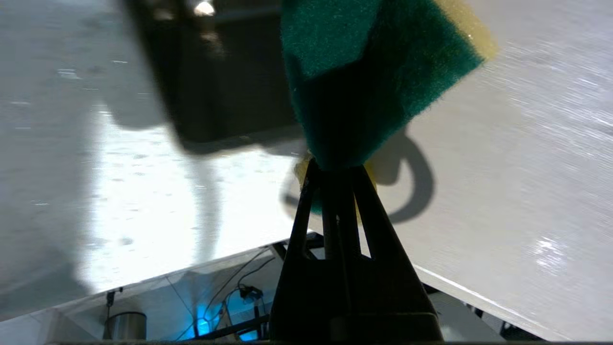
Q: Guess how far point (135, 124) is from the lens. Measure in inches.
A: 6.4 in
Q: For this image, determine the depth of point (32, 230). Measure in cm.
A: 18.1 cm
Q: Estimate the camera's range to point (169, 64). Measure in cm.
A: 15.1 cm
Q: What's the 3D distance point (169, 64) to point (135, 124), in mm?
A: 38 mm
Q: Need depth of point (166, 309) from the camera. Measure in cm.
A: 160.6 cm
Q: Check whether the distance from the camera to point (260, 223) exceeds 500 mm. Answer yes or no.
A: no
